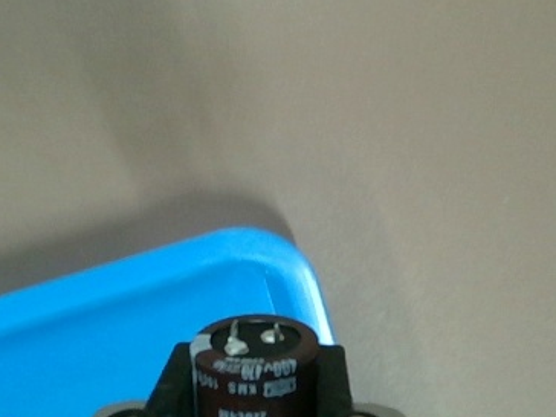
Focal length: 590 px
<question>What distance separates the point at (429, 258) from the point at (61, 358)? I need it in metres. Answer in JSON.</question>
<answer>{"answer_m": 0.189}</answer>
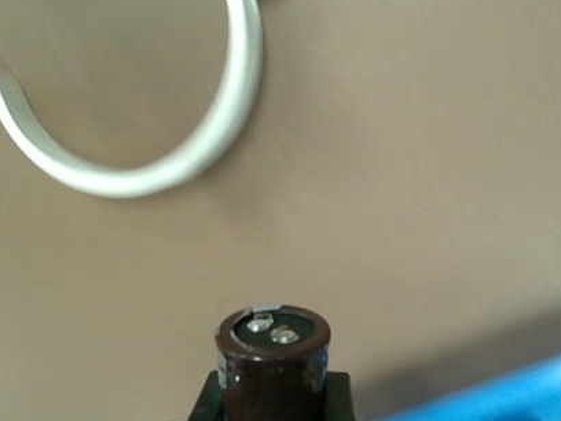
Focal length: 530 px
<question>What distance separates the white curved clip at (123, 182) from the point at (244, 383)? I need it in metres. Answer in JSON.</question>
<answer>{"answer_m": 0.196}</answer>
